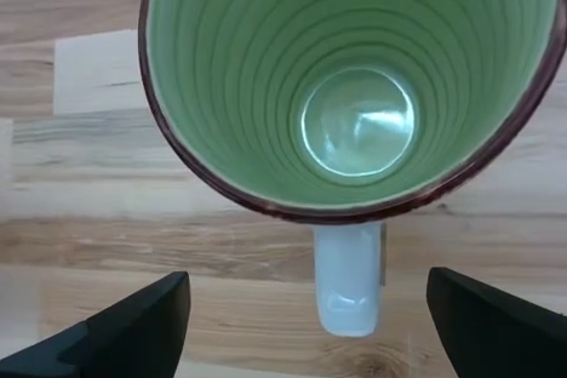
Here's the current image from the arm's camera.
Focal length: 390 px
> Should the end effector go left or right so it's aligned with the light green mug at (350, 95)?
Aligning the TCP with the light green mug at (350, 95) requires a shift to the right.
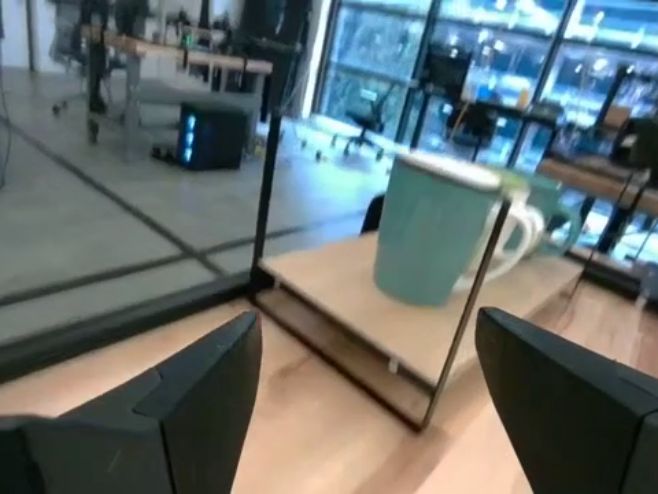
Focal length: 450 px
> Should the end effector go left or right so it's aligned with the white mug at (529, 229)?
Aligning the TCP with the white mug at (529, 229) requires a shift to the right.
